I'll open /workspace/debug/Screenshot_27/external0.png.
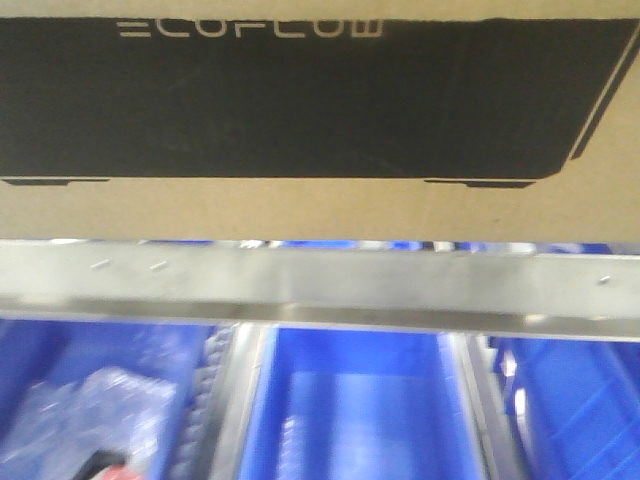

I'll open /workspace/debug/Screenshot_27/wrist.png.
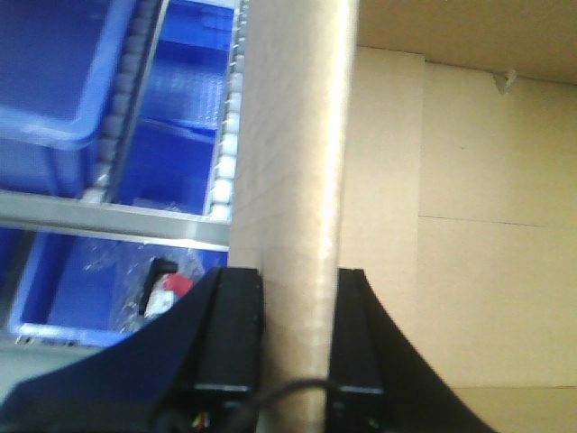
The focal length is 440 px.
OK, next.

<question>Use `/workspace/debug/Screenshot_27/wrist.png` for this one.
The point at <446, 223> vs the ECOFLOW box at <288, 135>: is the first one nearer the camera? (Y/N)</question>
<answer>N</answer>
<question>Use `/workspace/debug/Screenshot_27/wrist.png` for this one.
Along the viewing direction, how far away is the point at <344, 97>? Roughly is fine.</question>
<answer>4 inches</answer>
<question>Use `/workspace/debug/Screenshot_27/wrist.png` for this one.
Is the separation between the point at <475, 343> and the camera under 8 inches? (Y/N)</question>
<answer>N</answer>
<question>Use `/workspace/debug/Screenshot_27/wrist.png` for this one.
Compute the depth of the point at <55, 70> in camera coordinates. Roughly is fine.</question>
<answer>22 inches</answer>
